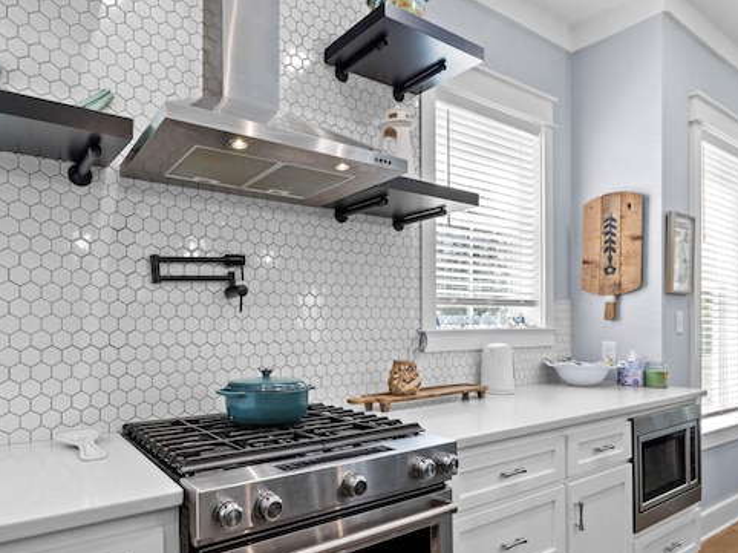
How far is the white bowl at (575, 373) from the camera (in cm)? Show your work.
Edges: (545, 365), (615, 368)
Actual size: about 36.5 cm
Size in the image = sqrt((615 - 545)^2 + (368 - 365)^2) = 70 px
Focal length: about 560 px
Depth = focal length * actual size / size in the image = 560 * 36.5 / 70 = 292.0 cm
